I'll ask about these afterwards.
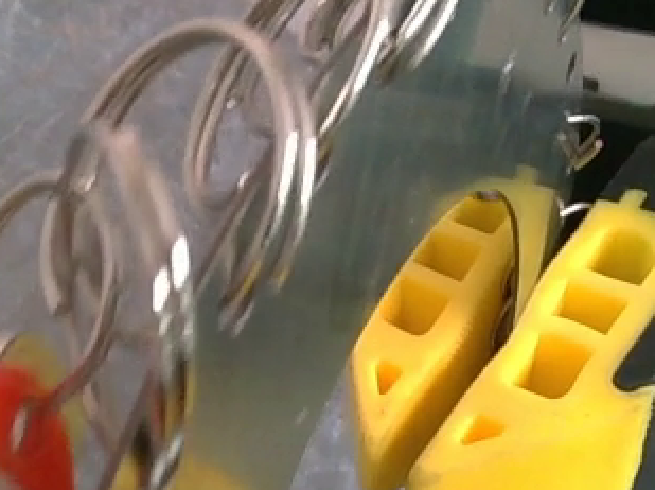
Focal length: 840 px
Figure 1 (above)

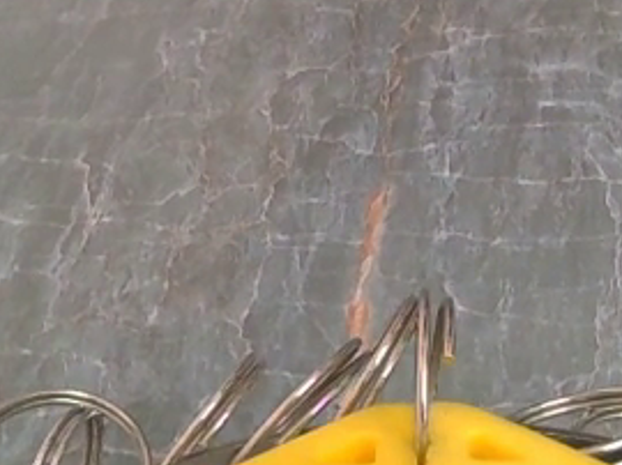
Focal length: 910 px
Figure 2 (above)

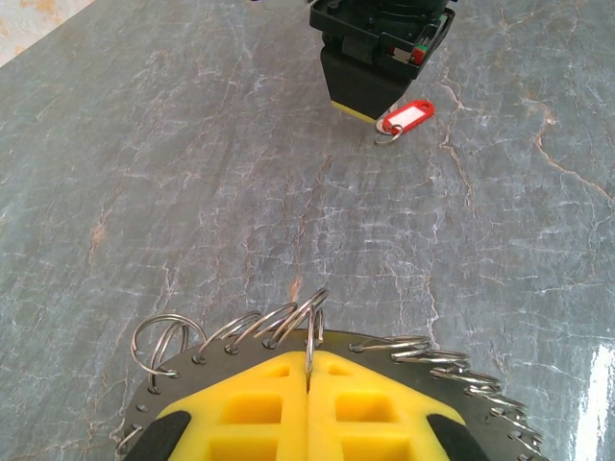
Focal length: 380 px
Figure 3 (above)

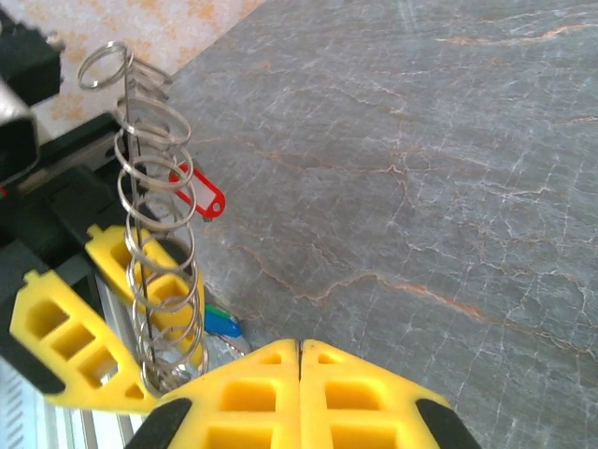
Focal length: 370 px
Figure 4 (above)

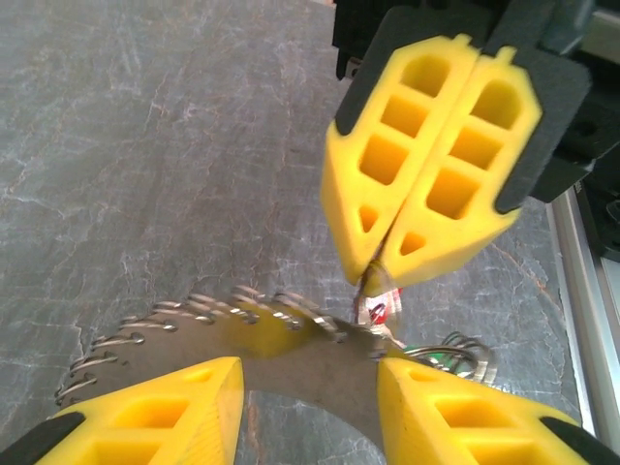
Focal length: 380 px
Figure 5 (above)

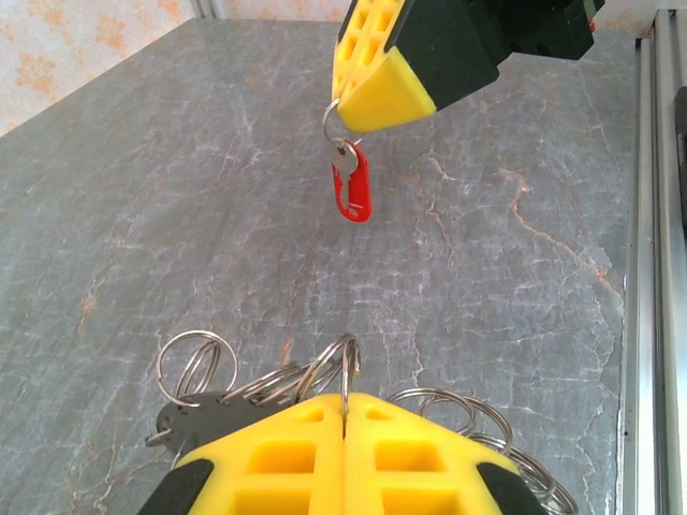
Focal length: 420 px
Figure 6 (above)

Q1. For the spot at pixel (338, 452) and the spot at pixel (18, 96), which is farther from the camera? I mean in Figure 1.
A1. The spot at pixel (18, 96)

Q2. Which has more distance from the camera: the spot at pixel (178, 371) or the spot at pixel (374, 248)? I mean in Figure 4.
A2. The spot at pixel (374, 248)

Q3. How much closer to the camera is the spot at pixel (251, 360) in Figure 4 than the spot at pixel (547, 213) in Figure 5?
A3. 25.8 cm

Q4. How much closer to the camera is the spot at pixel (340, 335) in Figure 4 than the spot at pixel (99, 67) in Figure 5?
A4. 12.4 cm

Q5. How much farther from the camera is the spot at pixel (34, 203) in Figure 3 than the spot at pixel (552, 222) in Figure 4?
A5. 10.7 cm

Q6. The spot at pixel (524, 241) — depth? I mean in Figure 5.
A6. 30.8 cm

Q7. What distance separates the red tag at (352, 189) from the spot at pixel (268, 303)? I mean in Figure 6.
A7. 12.8 cm

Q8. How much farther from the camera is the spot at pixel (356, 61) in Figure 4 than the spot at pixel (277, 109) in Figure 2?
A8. 12.1 cm

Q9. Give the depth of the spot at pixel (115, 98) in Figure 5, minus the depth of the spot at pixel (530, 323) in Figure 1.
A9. 19.6 cm

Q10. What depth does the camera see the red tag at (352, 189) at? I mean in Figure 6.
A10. 20.9 cm

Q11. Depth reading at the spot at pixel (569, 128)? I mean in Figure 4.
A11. 25.2 cm

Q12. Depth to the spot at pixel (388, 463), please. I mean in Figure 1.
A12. 13.4 cm

